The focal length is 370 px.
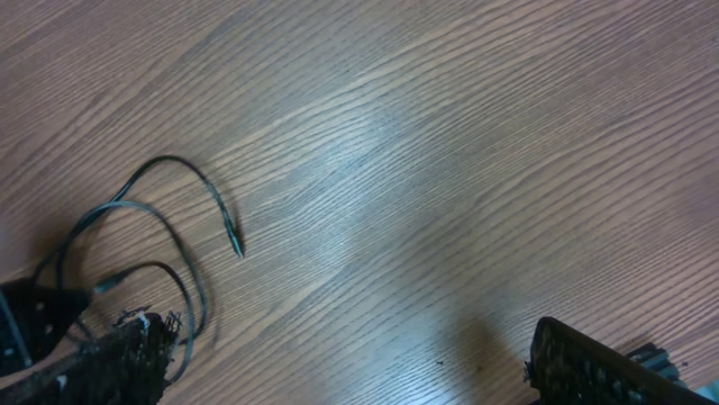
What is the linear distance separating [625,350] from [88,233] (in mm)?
558

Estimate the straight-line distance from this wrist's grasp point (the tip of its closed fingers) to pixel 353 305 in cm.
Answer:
28.1

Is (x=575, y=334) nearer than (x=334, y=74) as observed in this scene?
Yes

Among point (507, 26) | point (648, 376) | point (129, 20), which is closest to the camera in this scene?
point (648, 376)

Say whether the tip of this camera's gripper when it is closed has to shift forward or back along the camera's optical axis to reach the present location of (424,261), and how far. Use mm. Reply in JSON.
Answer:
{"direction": "forward", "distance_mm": 268}

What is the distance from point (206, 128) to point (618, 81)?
0.413 m

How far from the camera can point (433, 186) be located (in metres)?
0.362

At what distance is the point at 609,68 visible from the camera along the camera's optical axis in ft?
1.154

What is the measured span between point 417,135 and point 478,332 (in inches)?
8.03

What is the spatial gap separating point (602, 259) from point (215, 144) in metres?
0.403

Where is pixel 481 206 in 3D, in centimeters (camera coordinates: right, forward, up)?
(12.3, 35.9, -0.6)

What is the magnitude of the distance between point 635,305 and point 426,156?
0.249m

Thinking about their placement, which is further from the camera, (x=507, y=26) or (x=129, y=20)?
(x=129, y=20)

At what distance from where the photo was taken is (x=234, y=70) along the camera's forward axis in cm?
37.4

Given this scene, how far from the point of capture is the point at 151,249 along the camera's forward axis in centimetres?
37.9

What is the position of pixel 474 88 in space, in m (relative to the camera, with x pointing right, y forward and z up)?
(0.117, 0.359, 0.111)

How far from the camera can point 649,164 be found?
350 mm

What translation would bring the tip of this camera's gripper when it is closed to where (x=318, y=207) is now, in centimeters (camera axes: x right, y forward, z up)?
(-3.8, 27.4, 2.8)

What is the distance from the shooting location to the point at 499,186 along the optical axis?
358 millimetres

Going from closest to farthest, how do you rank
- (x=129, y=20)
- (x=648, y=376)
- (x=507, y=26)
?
(x=648, y=376) → (x=507, y=26) → (x=129, y=20)

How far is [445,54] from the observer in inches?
14.21

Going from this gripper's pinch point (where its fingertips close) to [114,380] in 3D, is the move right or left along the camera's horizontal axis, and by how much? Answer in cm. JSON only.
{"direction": "left", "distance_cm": 4.8}

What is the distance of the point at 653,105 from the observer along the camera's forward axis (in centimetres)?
34.9

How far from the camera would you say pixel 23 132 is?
1.272 feet

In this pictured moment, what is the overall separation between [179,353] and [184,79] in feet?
0.937

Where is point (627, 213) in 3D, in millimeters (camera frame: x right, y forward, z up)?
(263, 351, -12)

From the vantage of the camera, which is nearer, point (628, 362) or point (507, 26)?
point (628, 362)
